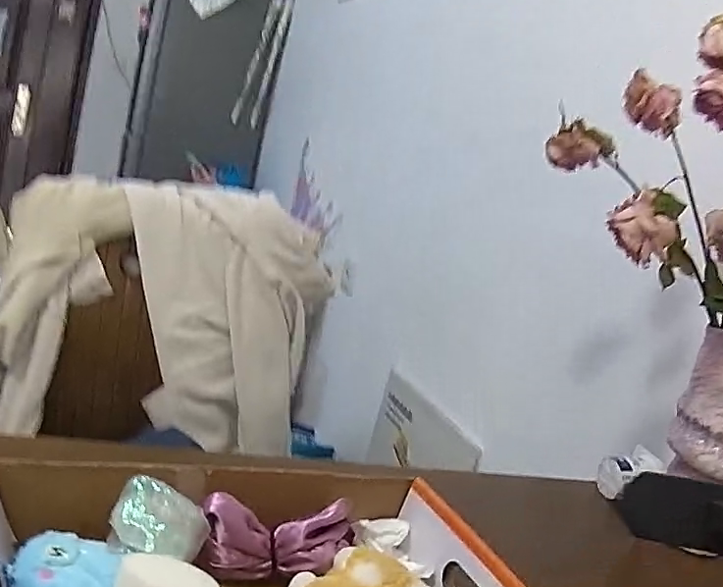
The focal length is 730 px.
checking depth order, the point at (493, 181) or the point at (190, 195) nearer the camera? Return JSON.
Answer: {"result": "point at (190, 195)"}
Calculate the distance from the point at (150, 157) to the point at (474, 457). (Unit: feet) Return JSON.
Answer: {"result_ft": 6.9}
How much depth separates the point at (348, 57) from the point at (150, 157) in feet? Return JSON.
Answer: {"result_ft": 2.3}
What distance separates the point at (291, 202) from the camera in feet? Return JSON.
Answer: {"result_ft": 8.3}
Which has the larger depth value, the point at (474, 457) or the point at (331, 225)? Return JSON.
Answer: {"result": "point at (331, 225)"}
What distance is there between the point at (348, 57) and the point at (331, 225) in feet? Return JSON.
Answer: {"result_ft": 1.8}
